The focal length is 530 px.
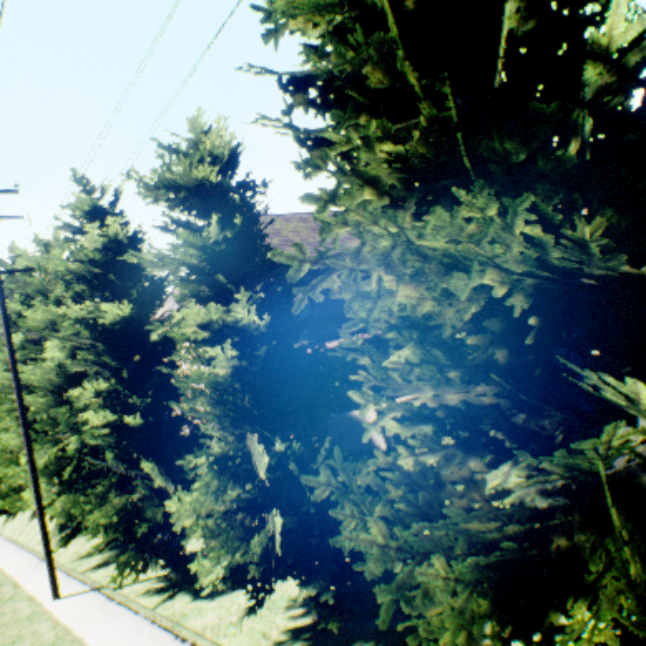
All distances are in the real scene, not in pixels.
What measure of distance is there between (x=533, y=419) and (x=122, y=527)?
10.6 meters

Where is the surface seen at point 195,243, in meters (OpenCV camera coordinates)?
(-2.24, -1.38, 8.86)

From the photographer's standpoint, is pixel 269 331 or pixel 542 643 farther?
pixel 269 331

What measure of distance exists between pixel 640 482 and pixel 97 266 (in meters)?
12.5

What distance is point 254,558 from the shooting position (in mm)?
7999

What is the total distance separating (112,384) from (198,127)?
265 inches

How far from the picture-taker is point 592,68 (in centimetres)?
401

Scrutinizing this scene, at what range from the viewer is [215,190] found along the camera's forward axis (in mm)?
9054

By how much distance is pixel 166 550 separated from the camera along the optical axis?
41.1 feet

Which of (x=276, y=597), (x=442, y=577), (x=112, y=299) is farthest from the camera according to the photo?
(x=112, y=299)

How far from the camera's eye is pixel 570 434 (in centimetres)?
535

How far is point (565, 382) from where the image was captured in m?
5.29

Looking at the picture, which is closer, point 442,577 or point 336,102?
point 442,577

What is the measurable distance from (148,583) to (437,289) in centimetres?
1221

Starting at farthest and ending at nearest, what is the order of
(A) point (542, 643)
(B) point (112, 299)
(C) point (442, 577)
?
(B) point (112, 299), (A) point (542, 643), (C) point (442, 577)

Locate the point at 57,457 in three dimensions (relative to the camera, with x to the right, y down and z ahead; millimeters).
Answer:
(-8646, 4345, 16541)

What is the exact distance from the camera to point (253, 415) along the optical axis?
895 cm

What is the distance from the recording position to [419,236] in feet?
14.7

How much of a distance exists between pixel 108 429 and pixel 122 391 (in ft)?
3.64

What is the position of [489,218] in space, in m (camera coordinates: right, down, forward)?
(1.15, -0.76, 3.95)

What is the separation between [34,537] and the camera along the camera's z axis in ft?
74.2

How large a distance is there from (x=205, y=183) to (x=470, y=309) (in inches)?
233
